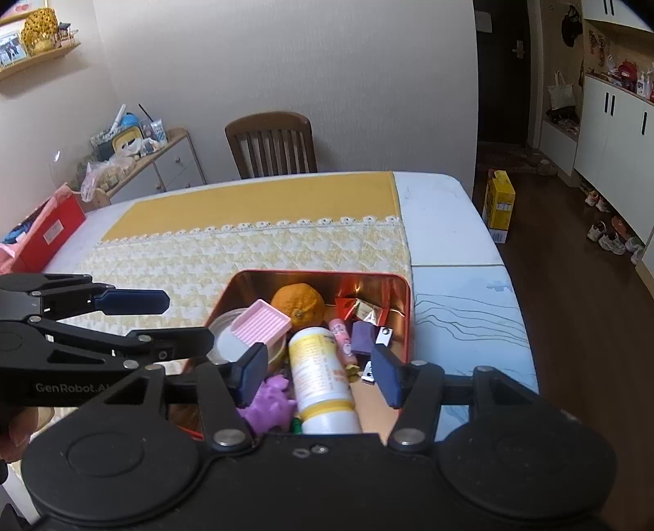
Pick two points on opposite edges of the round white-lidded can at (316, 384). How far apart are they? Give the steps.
Actual size ≈ 4.3 cm
Opposite edges: (295, 390), (347, 377)
Size in the image = √((347 − 295)² + (390 − 377)²) = 54 px
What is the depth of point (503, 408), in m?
0.060
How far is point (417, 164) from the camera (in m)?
1.222
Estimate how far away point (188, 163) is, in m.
1.239
